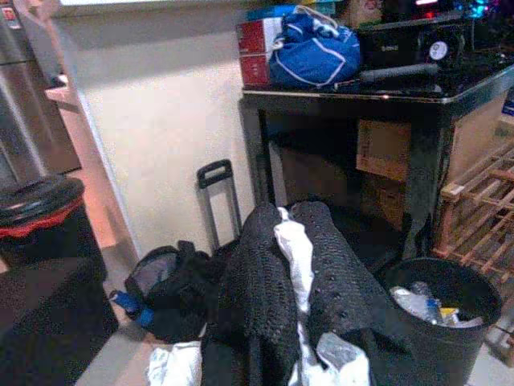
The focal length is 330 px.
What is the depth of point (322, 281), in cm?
6.4
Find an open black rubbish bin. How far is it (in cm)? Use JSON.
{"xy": [438, 310], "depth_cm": 80.9}
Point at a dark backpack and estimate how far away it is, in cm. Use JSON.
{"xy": [173, 289], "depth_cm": 88.1}
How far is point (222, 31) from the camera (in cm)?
111.5
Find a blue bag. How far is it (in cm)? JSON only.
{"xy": [313, 47], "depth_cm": 93.8}
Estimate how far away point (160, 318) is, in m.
0.909
